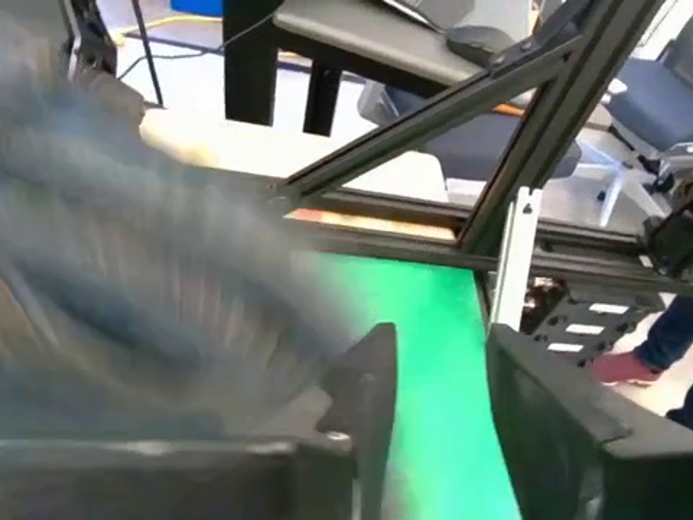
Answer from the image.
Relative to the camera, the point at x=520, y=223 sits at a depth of thirty-nine centimetres.
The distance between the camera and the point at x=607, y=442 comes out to five centimetres.
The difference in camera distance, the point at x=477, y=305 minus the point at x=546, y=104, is ten centimetres.
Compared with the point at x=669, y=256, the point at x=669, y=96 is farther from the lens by one hundred nineteen centimetres.
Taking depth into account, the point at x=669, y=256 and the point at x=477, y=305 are twenty-four centimetres apart.
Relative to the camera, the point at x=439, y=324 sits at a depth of forty-one centimetres.
